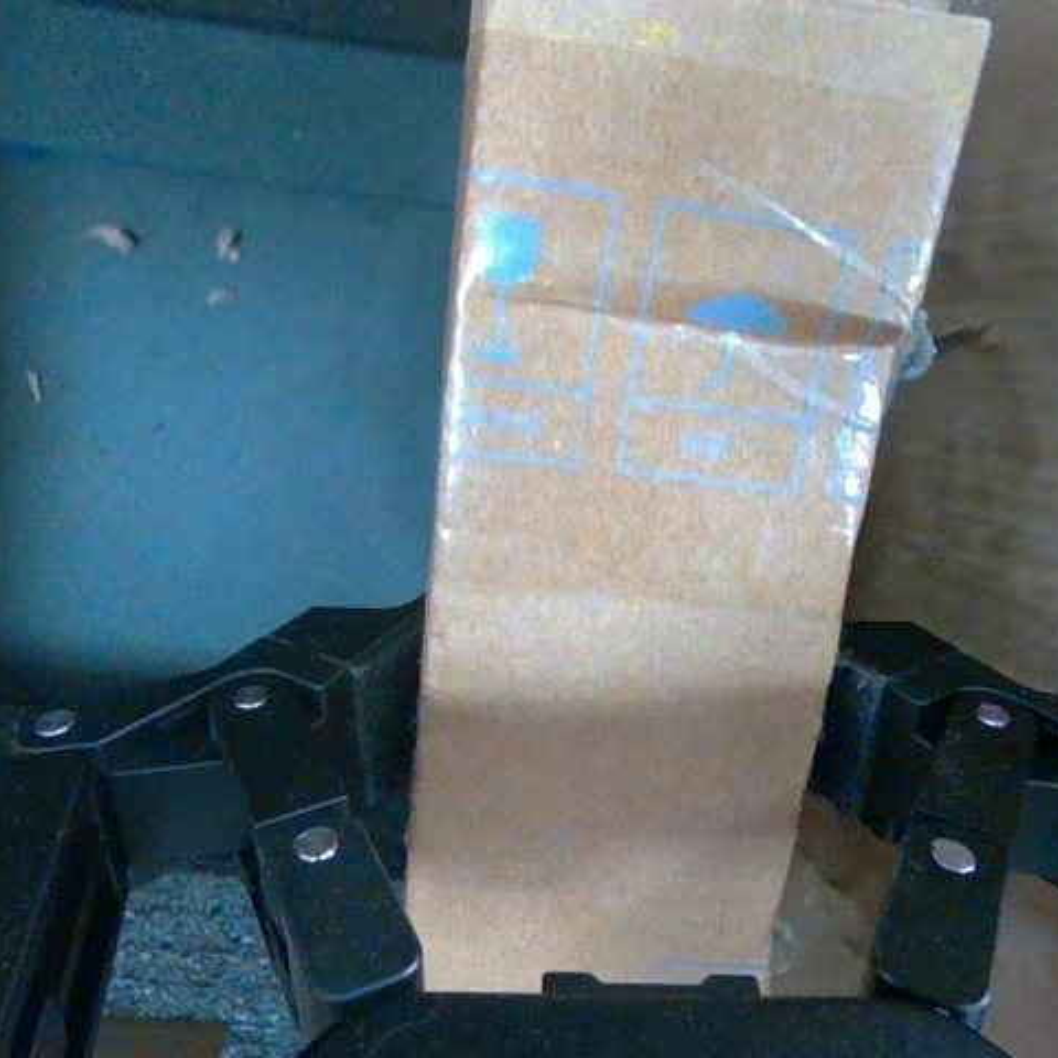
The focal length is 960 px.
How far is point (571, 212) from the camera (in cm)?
10.9
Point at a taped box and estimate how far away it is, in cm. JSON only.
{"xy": [713, 142], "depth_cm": 10.8}
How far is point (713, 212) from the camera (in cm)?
11.0
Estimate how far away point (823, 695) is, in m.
0.124
